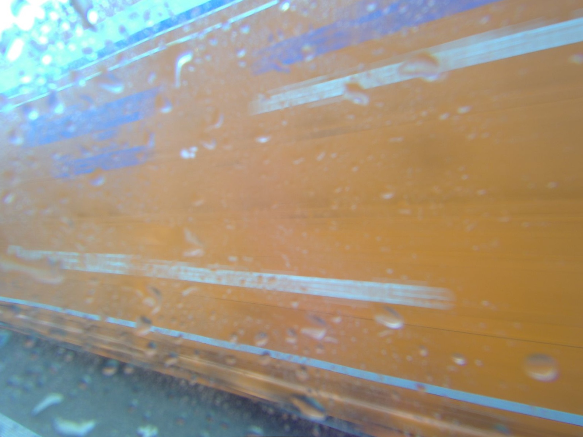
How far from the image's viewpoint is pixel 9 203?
456 cm

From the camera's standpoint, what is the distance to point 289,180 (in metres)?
2.56

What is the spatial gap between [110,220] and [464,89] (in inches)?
130

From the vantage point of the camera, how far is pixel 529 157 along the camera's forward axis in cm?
185

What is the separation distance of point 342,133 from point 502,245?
1113 mm

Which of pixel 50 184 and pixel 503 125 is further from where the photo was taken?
pixel 50 184

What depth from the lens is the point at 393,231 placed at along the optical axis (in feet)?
7.20

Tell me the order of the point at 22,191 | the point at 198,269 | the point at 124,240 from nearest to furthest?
1. the point at 198,269
2. the point at 124,240
3. the point at 22,191

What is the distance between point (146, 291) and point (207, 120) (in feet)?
5.28

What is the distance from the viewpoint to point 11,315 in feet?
14.2

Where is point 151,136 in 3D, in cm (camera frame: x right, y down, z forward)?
(-132, -74, 332)

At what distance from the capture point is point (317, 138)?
96.7 inches

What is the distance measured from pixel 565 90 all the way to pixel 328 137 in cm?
123

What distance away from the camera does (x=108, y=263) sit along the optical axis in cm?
359

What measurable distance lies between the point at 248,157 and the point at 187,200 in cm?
73

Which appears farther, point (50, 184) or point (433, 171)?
point (50, 184)

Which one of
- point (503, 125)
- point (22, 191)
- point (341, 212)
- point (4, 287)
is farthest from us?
point (4, 287)

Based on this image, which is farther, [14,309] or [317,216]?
[14,309]

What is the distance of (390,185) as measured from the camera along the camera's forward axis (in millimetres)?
2212

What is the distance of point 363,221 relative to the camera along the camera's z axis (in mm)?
2287

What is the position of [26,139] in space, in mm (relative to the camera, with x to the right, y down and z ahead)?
(-3300, -944, 4313)

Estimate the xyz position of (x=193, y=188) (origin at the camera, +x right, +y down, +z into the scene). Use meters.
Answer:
(-0.85, -0.25, 3.06)

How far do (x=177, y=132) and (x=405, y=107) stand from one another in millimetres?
1972
